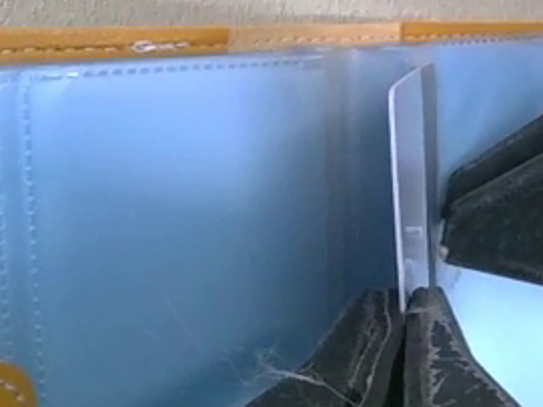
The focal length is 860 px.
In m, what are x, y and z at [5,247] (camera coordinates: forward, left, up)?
(0.131, 0.036, -0.006)

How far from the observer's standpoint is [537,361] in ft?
0.62

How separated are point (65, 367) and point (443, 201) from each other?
7.5 centimetres

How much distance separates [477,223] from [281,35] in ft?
0.17

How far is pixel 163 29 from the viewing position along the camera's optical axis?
152 mm

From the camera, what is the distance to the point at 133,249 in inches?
5.52

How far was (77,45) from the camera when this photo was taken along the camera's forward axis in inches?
5.68

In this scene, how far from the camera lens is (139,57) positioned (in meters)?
0.14

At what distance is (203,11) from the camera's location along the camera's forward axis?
155 mm

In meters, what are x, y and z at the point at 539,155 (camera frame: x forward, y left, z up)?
(0.158, -0.051, 0.009)

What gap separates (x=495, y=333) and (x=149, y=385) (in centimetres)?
7.6

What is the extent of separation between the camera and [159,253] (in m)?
0.14

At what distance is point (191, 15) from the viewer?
15.4cm

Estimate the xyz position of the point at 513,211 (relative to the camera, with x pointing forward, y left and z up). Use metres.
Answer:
(0.157, -0.045, -0.002)

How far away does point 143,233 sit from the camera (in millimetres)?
141

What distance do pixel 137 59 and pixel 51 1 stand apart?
0.059 ft

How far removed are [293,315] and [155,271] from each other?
29 millimetres

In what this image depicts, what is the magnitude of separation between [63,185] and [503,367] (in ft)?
0.34
